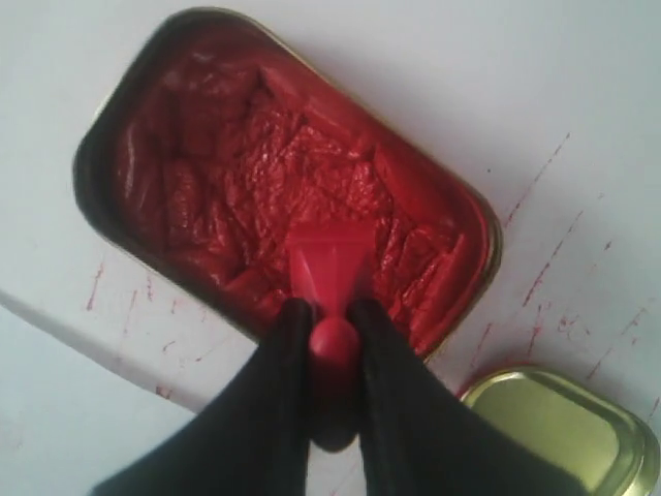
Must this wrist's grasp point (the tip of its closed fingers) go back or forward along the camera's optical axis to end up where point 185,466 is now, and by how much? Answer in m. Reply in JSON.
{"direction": "back", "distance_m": 0.054}

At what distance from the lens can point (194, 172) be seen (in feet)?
0.555

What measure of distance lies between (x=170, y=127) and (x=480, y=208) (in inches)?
4.20

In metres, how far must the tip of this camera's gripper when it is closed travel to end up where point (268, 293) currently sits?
0.058

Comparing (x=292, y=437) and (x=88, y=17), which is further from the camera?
(x=88, y=17)

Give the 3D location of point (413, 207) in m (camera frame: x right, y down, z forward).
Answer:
(0.029, -0.006, 0.173)

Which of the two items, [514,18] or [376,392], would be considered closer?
[376,392]

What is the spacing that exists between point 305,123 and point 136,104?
53mm

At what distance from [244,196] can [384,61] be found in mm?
67

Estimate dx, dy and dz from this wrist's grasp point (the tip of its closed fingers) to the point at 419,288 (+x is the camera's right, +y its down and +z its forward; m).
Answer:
(0.032, -0.010, 0.054)

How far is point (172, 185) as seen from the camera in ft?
0.554

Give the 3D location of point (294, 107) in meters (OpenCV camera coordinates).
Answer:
(-0.011, -0.039, 0.168)

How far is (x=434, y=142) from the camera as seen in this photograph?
7.09 inches

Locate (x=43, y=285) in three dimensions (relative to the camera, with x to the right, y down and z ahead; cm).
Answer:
(-10.4, 2.2, 18.8)

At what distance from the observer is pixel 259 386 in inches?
3.45

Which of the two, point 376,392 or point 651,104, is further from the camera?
point 651,104

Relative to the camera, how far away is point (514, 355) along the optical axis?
0.626ft

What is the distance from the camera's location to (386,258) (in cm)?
17.5

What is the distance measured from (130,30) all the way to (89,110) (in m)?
0.031

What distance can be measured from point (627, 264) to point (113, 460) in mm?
205

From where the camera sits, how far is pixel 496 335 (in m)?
0.190

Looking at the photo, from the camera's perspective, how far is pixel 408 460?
61 mm

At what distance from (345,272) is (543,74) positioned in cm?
11.4

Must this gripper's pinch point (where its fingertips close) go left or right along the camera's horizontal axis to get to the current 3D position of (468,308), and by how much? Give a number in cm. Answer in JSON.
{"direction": "right", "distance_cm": 4.9}

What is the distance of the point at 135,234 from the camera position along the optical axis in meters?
0.170
